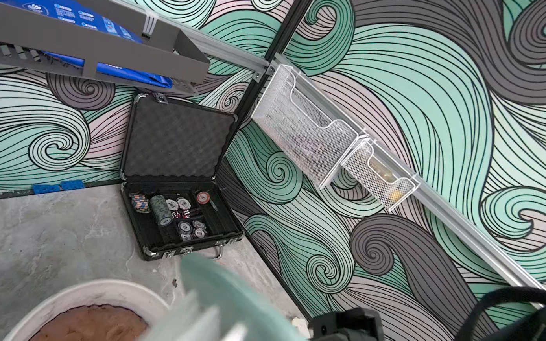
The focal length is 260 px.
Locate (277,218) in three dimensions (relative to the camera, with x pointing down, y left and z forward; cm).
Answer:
(14.2, -0.9, 82.9)

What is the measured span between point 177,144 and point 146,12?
0.307 metres

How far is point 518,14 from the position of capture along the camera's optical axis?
0.547 meters

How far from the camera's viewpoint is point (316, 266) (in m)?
0.780

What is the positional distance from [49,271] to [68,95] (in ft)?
1.028

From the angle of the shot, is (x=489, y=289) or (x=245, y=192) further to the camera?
(x=245, y=192)

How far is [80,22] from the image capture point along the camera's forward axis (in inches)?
13.79

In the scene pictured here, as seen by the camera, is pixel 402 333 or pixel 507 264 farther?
pixel 402 333

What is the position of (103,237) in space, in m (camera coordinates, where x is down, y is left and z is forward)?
(0.135, 0.365, 0.519)

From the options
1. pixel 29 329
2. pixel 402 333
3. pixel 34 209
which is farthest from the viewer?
pixel 402 333

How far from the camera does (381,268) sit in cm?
69.6

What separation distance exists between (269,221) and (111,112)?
528 millimetres

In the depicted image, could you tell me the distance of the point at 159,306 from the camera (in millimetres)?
339

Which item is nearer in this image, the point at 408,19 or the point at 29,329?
the point at 29,329

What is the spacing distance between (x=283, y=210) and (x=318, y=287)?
0.235 m

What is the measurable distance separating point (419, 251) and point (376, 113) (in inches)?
12.53

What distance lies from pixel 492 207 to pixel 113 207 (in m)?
0.818

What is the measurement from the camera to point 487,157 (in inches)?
23.01

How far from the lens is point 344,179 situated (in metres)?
0.713

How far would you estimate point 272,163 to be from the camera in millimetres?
817

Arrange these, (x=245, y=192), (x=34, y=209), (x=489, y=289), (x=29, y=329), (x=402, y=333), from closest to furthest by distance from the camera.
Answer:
(x=29, y=329) → (x=34, y=209) → (x=489, y=289) → (x=402, y=333) → (x=245, y=192)

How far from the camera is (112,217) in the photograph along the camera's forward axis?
567 millimetres

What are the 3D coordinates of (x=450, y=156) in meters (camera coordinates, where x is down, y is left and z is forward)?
(-0.024, -0.369, 0.615)
